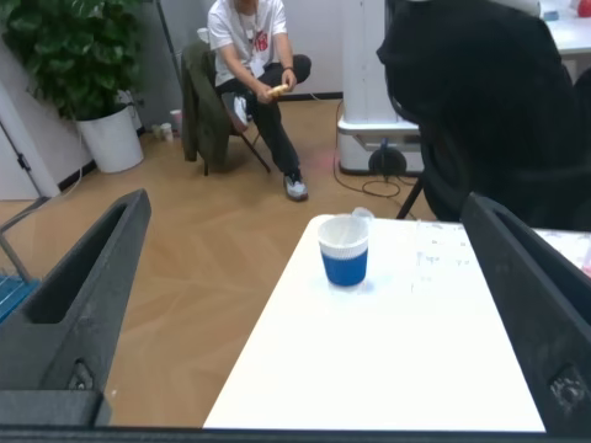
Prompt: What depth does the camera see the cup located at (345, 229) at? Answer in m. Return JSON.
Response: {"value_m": 0.590}

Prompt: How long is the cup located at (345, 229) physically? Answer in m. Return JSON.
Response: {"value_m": 0.103}

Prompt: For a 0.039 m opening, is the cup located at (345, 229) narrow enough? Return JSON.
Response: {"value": false}

